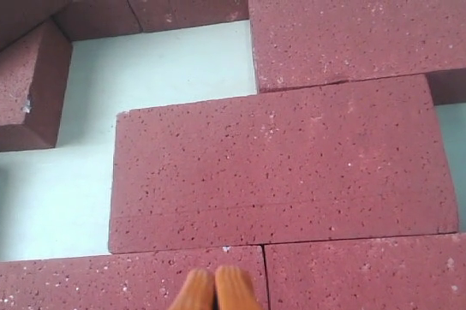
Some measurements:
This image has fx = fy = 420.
The actual length of the brick at x=343, y=160 is close to 233 millimetres.
